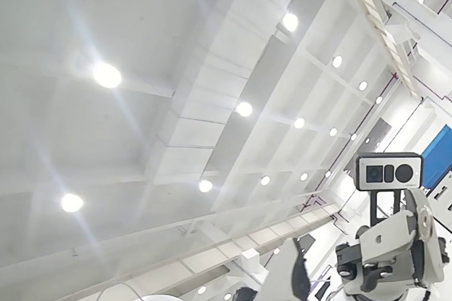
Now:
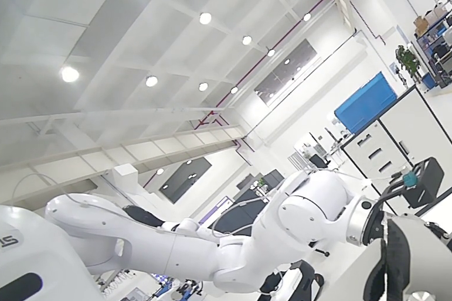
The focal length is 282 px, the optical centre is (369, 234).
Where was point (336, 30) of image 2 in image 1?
[405, 103]
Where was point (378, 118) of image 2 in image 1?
[451, 169]
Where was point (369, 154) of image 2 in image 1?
[447, 206]
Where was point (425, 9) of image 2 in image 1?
out of view
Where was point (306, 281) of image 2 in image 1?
out of view
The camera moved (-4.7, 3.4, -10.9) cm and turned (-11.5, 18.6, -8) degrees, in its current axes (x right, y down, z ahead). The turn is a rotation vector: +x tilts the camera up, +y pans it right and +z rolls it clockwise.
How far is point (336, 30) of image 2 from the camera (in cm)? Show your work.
Same point in image 1: (405, 103)
Lens distortion: too large to triangulate
Depth: about 588.3 cm
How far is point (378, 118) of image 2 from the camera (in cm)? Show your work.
Same point in image 1: (451, 169)
Lens distortion: small
Without the rotation = (451, 169) rotated by (11.5, -18.6, 8) degrees = (372, 116)
Parallax in x = 372 - 378 = -6 px, too small to triangulate
Depth: about 219.4 cm
